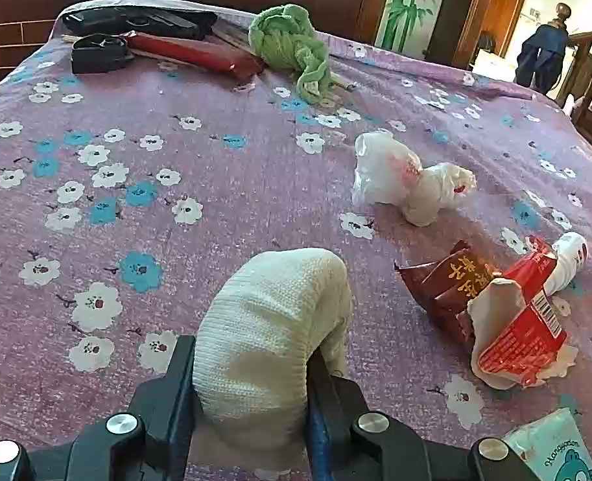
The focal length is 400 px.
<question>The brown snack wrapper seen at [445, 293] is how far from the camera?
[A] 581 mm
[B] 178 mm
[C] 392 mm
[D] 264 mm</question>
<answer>[B]</answer>
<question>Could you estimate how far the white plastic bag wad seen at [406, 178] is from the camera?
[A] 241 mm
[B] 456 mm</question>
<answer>[A]</answer>
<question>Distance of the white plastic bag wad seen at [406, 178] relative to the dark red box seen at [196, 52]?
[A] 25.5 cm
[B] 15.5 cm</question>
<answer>[A]</answer>
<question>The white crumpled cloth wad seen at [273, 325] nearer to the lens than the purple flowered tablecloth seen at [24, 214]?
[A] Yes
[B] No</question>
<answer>[A]</answer>
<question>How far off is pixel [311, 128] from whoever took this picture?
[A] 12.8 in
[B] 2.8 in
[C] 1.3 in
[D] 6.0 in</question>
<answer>[A]</answer>
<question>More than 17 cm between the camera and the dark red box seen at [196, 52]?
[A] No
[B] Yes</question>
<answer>[B]</answer>
